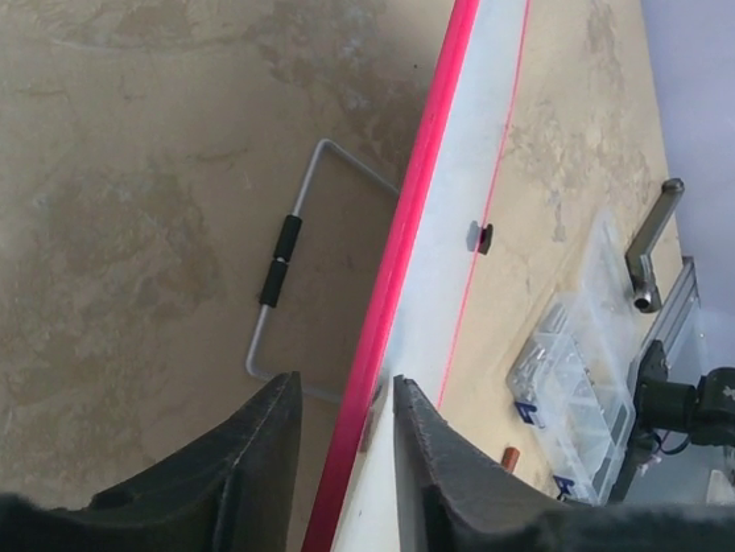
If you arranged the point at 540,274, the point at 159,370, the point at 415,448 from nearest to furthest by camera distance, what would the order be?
1. the point at 415,448
2. the point at 159,370
3. the point at 540,274

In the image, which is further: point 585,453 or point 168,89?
point 585,453

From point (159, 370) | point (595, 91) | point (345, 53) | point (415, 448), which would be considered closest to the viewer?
point (415, 448)

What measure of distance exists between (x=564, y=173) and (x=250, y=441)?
22.34 inches

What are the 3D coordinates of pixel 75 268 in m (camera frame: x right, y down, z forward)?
(-0.133, -0.003, 0.259)

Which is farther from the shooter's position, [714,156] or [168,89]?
[714,156]

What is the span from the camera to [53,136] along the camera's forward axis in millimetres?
253

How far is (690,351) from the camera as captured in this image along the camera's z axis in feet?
2.98

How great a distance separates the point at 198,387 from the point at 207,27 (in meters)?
0.19

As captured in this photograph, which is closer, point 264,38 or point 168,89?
point 168,89

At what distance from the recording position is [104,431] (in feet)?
0.88

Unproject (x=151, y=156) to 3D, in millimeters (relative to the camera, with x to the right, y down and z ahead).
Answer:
(-107, -59, 284)

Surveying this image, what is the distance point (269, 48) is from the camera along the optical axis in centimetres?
33.3

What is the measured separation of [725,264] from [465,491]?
3.175ft

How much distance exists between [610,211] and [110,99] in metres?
0.58

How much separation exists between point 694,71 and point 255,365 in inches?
29.59

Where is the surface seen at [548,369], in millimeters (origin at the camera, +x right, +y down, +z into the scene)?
(175, 90, 542)

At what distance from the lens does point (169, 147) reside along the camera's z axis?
291mm

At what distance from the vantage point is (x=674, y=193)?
0.80 metres

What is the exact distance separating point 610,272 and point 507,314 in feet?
0.77

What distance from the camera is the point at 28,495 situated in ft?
0.80

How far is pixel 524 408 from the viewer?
0.52 m

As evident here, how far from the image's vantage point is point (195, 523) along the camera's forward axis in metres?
0.06
